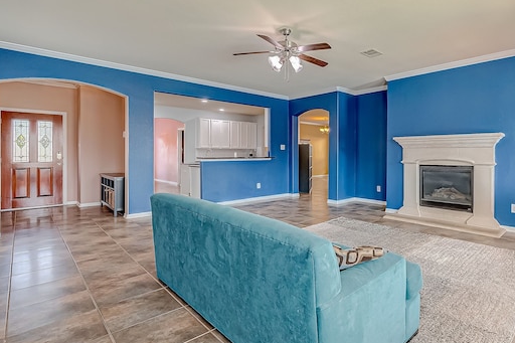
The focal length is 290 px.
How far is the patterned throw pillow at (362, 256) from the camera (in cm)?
155.4
